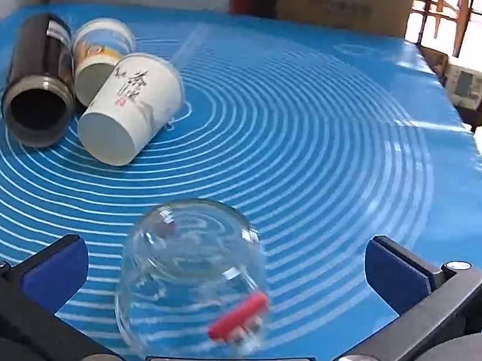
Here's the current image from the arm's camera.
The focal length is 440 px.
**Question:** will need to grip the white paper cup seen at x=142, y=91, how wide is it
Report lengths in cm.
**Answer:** approx. 5.7 centimeters

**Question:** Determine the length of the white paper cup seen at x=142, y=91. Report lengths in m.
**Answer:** approx. 0.097 meters

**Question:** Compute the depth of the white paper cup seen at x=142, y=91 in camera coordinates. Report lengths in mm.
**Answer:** approx. 329 millimeters

